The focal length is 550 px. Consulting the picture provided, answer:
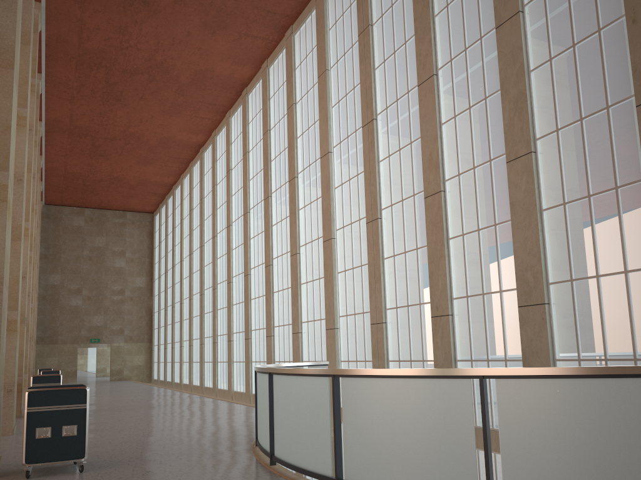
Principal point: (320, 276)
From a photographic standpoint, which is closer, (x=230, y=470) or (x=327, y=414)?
(x=327, y=414)

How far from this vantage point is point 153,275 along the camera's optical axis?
57.2 m

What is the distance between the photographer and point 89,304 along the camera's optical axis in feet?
180

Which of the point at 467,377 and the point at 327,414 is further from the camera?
the point at 327,414

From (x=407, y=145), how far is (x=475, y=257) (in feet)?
15.8

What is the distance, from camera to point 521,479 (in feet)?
19.9

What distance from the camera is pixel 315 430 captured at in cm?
847

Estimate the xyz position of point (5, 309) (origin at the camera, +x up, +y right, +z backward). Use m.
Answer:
(-0.65, -6.20, -10.89)

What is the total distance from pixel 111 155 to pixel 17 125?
1038 inches

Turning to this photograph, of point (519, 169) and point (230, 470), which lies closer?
point (230, 470)

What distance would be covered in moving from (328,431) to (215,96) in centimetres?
2859

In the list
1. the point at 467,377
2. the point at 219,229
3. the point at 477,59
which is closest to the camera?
the point at 467,377

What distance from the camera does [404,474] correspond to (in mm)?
6983

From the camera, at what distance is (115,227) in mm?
56870

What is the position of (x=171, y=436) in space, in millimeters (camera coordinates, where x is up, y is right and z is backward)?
(-4145, -3838, -14300)

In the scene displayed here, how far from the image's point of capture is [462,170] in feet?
49.4

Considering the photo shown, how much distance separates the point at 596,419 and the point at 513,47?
10.5 m

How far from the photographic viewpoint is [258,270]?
2921cm

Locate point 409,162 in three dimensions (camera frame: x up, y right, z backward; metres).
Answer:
(3.55, 2.77, -17.31)

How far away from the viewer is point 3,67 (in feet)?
35.2

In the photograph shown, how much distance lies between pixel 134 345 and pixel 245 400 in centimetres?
2976

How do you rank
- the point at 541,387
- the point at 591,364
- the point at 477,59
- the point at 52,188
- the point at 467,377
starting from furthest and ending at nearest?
1. the point at 52,188
2. the point at 477,59
3. the point at 591,364
4. the point at 467,377
5. the point at 541,387

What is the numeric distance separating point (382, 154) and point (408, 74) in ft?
8.75
